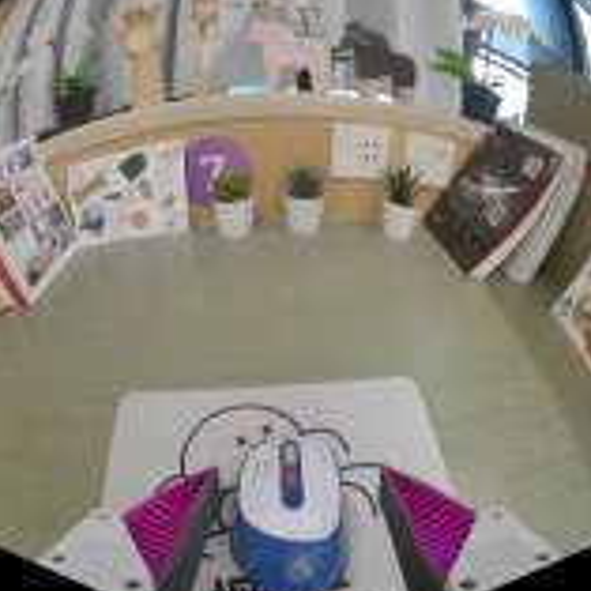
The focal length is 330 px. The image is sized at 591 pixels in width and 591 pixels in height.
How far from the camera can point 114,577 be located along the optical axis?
5.0cm

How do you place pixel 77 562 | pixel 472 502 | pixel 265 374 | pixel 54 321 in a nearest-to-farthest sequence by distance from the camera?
pixel 77 562
pixel 472 502
pixel 265 374
pixel 54 321

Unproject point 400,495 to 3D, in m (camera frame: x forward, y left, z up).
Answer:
(0.111, -0.044, -0.079)

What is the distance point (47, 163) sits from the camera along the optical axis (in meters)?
0.399

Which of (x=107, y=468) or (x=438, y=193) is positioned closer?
(x=107, y=468)

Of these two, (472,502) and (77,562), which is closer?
(77,562)

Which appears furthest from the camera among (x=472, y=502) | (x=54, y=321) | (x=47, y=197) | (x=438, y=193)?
(x=438, y=193)

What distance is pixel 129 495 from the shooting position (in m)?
0.181

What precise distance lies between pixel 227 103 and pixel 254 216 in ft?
0.627

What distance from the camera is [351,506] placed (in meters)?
0.185

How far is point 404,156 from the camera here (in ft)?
1.556

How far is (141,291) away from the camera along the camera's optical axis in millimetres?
374

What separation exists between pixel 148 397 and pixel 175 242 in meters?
0.282

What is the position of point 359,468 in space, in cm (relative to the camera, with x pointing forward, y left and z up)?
(20.8, -4.6, -12.1)

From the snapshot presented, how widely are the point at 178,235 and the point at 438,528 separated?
1.654ft

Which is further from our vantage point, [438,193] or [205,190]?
[438,193]

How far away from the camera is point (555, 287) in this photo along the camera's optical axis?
0.414 m

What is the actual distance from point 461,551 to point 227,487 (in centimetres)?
17.2

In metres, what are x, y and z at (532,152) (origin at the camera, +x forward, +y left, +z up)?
(0.344, -0.337, 0.225)

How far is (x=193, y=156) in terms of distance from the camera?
1.483ft

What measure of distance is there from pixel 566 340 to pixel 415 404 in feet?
0.906

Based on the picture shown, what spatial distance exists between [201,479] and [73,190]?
0.526 metres

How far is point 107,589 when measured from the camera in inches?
1.77
